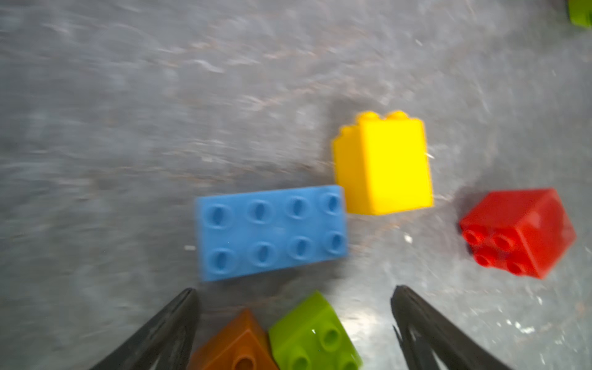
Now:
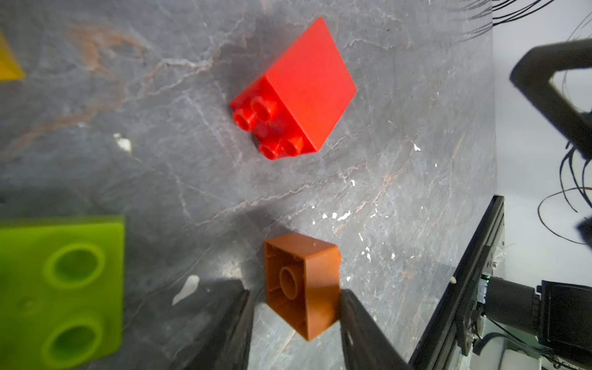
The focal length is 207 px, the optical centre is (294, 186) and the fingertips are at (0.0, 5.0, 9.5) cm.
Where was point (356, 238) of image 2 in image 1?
[537, 358]
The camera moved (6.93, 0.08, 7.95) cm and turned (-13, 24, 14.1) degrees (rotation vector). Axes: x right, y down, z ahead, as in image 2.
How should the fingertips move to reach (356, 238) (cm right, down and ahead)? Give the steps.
Same point in image 1: (537, 358)
Lens distortion: small
Without the rotation = (537, 358) rotated by (13, -24, -14.1) degrees = (397, 225)
Disparity in x = 397 − 356 = 41 px
Pixels from centre = 397 − 294 = 103 px
Depth = (focal length × move right − pixels from centre × move ahead) / disparity = (207 × 6.93 − 103 × 7.95) / 41 = (1434.51 − 818.85) / 41 = 615.66 / 41 = 15.0 cm
Right of the camera ≈ 4.5 cm
Down from the camera ≈ 3.5 cm
From the fingertips = (right, down, depth) − fingertips = (4.5, 3.5, 15.0) − (0.0, 5.0, 9.5) = (4.5, -1.5, 5.5) cm
Between the fingers? no
